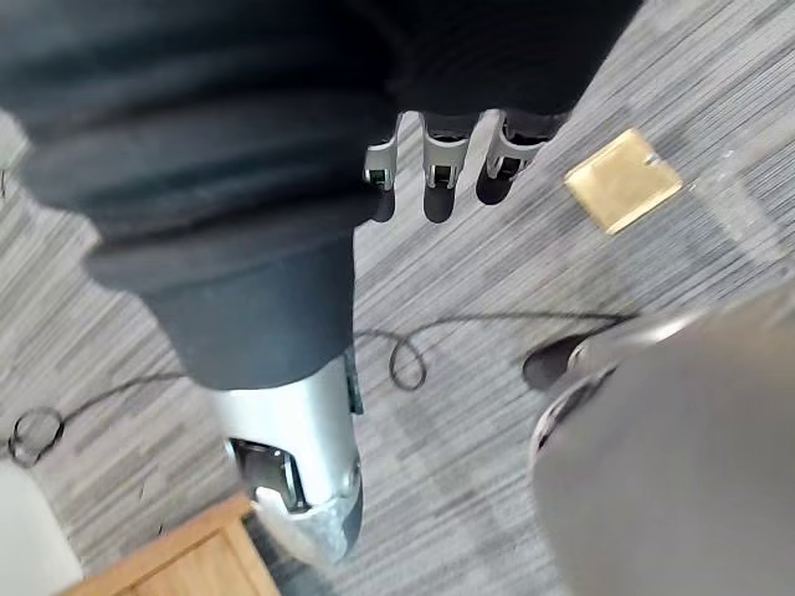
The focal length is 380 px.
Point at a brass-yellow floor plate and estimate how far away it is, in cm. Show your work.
Location: (622, 183)
Edge pixels: (600, 150), (645, 213)
Size in the image = sqrt((645 - 600)^2 + (213 - 150)^2) = 77 px
Real size: about 10.9 cm
Distance from the camera = focal length * real size / size in the image = 380 * 10.9 / 77 = 53.8 cm
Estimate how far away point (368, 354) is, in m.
0.622
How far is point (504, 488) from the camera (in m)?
0.545
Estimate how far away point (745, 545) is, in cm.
10.2
